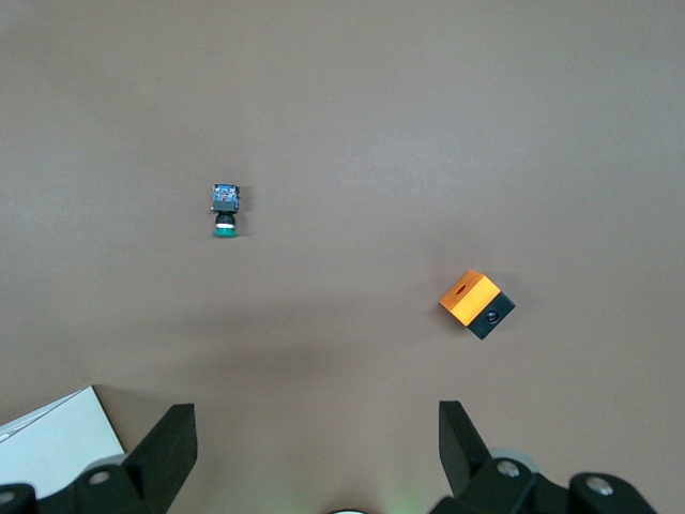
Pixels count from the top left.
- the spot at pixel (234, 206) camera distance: 63 cm
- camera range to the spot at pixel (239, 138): 65 cm
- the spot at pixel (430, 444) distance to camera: 69 cm
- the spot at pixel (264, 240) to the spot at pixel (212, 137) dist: 18 cm
